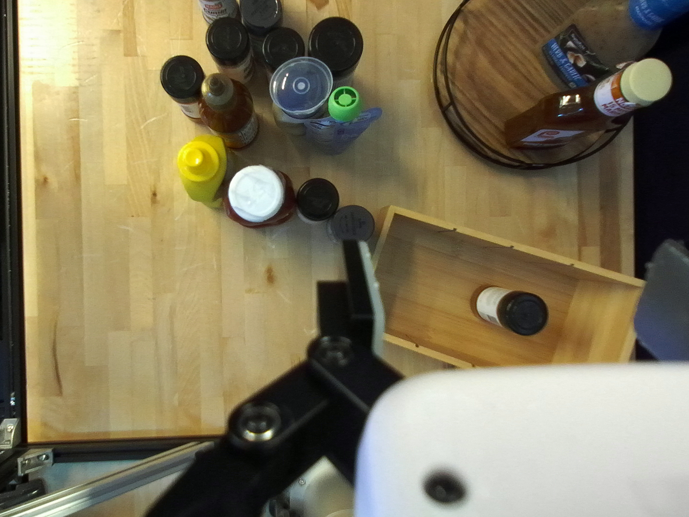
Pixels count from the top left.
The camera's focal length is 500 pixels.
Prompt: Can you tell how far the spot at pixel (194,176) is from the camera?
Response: about 475 mm

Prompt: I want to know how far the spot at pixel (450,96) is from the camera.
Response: about 586 mm

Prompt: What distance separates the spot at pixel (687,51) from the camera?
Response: about 795 mm

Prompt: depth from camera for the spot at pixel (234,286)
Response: about 617 mm

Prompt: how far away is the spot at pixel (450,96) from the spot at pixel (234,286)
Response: about 340 mm

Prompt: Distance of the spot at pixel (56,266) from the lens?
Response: about 594 mm

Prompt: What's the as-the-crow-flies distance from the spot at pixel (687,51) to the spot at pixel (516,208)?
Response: about 415 mm

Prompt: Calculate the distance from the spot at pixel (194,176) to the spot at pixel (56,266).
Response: about 257 mm

